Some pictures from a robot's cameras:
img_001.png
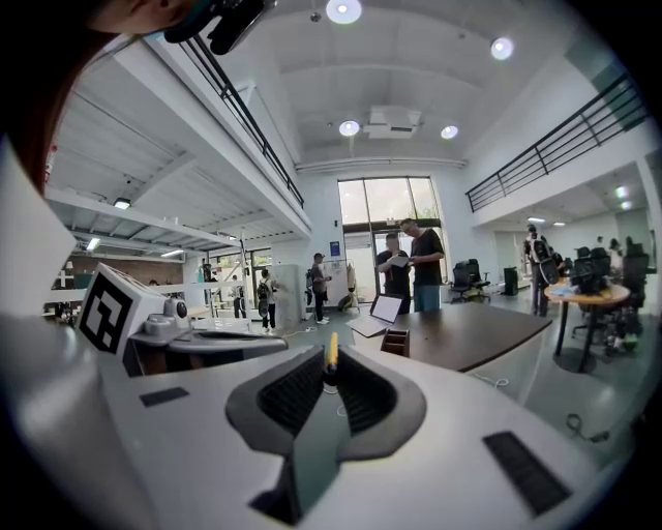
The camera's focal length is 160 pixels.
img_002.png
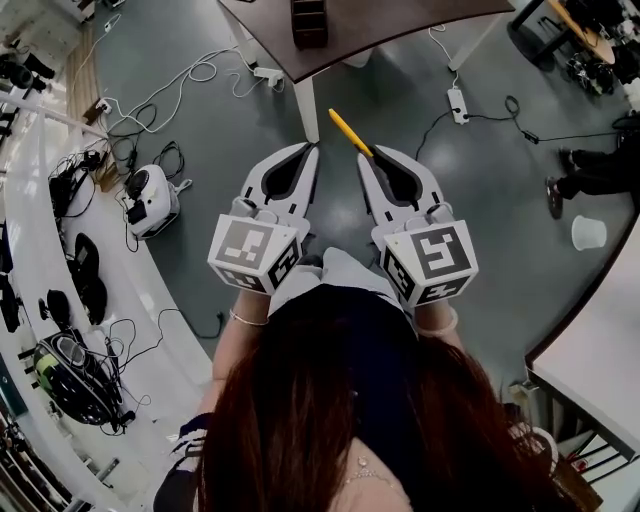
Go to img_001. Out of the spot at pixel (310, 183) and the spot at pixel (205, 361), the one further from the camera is the spot at pixel (310, 183).
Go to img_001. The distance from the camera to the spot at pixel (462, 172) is 4.19 m.
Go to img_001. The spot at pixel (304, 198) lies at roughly 4.59 m from the camera.
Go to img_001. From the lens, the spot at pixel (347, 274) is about 4.26 m away.
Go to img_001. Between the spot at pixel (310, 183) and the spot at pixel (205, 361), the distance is 5.28 m.
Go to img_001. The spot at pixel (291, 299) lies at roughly 4.08 m from the camera.
